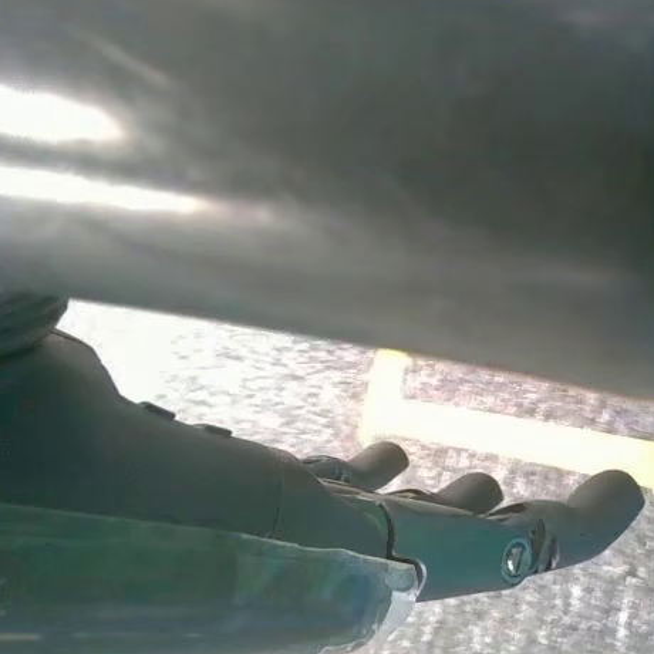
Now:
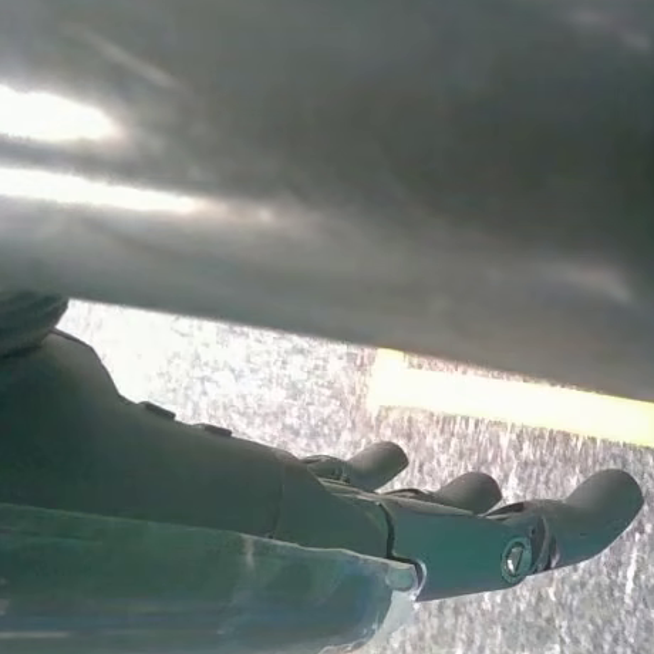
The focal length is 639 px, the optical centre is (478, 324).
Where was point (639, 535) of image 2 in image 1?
[631, 579]
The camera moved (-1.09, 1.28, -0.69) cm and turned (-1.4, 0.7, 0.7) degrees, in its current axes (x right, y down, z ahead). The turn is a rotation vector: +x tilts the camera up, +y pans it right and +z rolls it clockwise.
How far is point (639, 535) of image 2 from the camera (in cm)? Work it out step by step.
In image 1: (631, 579)
Lens distortion: small
Without the rotation = (631, 579) rotated by (1.4, -0.7, -0.7) degrees = (624, 559)
Parallax in y = 559 - 535 = 24 px
Pixels from centre = 559 - 324 = 235 px
Depth = (focal length * move down - pixels from centre * move ahead) / parallax = (639 * 1.28 - 235 * (-0.69)) / 24 = (817.92 - (-162.15)) / 24 = 980.07 / 24 = 40.8 cm
